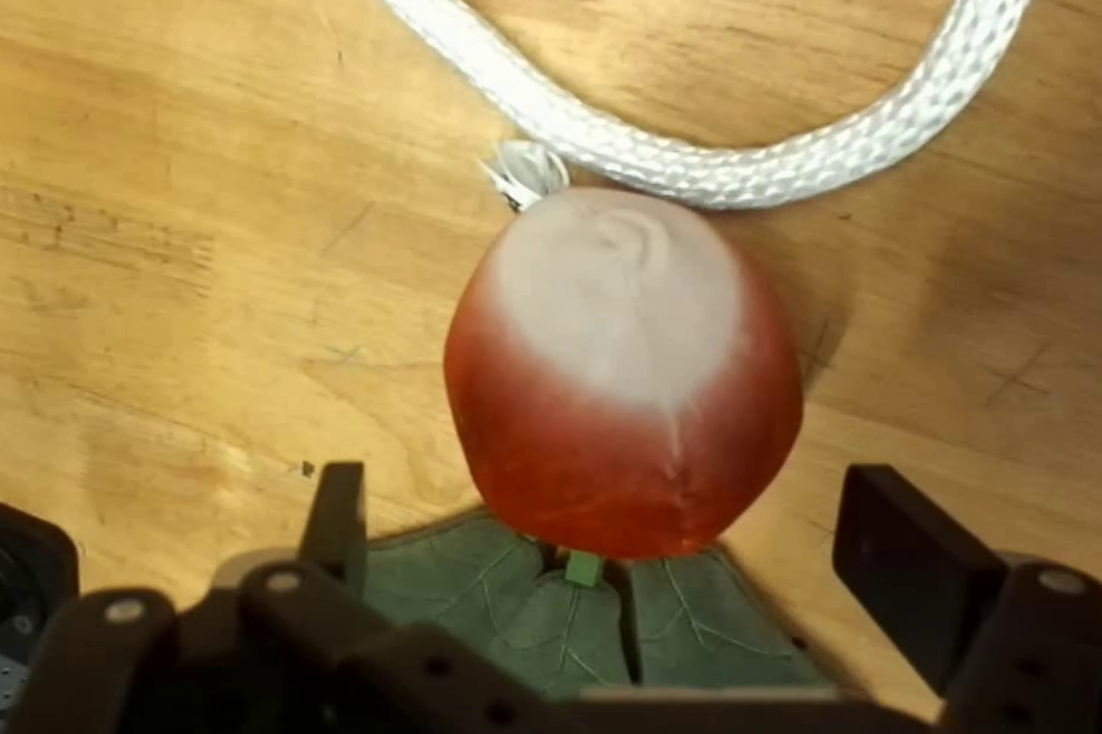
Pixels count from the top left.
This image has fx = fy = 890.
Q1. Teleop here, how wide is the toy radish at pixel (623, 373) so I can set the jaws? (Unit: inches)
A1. 3.0

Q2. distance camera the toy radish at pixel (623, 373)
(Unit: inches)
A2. 6.9

